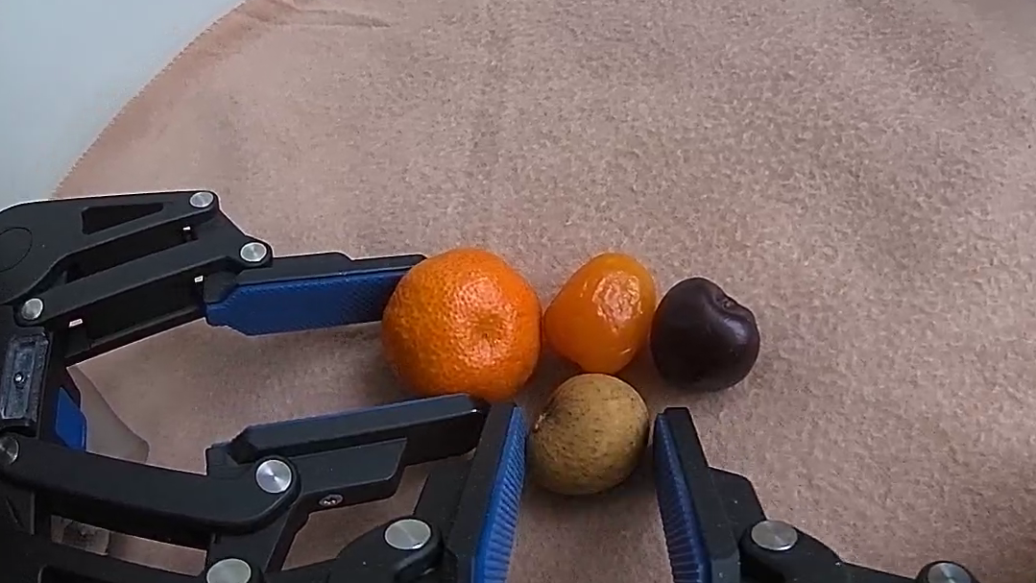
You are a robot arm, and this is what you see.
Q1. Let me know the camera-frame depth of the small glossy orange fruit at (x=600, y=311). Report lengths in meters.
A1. ~0.127 m

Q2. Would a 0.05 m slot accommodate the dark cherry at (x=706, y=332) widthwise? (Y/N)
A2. Y

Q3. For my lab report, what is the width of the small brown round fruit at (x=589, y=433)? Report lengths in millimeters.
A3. ~22 mm

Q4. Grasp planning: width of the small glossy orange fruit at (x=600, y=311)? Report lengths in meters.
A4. ~0.022 m

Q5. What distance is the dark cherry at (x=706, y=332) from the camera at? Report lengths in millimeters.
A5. ~119 mm

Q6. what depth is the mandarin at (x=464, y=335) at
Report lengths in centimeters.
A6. ~12.1 cm

